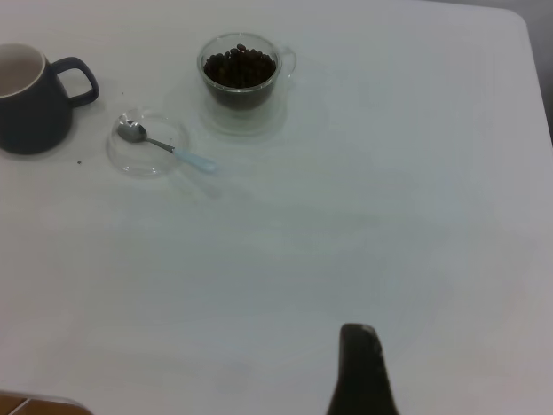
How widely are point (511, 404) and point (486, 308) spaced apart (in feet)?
0.28

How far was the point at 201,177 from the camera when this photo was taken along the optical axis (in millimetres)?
571

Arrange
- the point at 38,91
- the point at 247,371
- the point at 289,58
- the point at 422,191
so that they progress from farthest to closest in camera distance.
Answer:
the point at 289,58 > the point at 422,191 > the point at 38,91 > the point at 247,371

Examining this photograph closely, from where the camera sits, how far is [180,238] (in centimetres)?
53.1

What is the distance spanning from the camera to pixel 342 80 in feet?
2.15

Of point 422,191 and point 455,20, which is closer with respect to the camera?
point 422,191

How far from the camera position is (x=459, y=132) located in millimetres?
616

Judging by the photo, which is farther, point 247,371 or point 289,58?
point 289,58

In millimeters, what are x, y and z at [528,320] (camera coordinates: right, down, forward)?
(229, 103, 497)

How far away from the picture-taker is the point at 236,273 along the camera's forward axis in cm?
51.2

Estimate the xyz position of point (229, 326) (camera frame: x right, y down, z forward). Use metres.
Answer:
(-0.042, 0.107, 0.484)

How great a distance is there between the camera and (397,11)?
725mm

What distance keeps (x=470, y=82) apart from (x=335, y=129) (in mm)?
182

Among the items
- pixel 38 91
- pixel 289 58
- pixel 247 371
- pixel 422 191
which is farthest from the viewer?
pixel 289 58

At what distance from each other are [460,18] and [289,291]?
0.45 meters

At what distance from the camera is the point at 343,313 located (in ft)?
1.62

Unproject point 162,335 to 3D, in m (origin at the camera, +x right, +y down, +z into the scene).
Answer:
(-0.101, 0.114, 0.477)

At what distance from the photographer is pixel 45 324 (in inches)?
18.86

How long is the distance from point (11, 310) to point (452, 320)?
0.40m

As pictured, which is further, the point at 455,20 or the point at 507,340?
the point at 455,20

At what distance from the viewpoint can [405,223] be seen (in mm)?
549

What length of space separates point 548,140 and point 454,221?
0.16 metres

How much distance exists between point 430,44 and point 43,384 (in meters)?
0.58
